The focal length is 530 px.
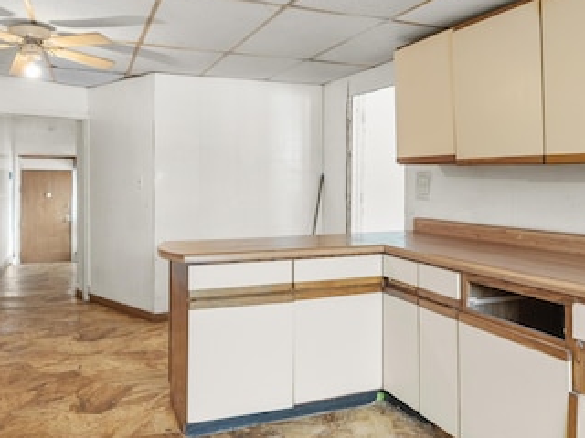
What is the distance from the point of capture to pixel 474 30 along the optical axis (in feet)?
9.31

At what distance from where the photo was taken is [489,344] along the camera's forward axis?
2.27m

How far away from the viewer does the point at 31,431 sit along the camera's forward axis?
9.77 feet

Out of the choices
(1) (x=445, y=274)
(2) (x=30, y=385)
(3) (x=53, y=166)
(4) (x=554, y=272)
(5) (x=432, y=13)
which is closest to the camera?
(4) (x=554, y=272)

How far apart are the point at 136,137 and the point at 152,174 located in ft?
1.45

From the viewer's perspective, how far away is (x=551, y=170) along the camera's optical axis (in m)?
2.82

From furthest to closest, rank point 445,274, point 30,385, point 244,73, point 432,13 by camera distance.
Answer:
point 244,73
point 30,385
point 432,13
point 445,274

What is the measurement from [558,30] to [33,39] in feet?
10.3

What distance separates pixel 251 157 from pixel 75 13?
2.48 meters

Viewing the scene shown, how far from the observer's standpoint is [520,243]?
9.77 feet

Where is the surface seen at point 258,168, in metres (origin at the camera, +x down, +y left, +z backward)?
(-0.53, 0.33, -5.50)

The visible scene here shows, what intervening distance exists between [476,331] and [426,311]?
0.37 metres

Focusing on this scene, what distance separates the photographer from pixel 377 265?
10.00 feet

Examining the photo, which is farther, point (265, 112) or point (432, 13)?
point (265, 112)

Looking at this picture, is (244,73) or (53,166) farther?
(53,166)

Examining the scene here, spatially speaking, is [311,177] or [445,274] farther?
[311,177]

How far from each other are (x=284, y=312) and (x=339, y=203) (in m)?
2.57

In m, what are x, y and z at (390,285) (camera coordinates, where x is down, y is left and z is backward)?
(0.38, -0.57, -3.01)

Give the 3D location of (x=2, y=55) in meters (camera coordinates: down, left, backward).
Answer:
(-1.35, 2.36, -4.47)

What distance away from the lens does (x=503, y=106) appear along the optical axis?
2.69 meters

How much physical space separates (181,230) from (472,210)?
115 inches

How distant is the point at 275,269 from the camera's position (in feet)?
9.29

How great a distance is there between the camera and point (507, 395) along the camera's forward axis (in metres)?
2.17
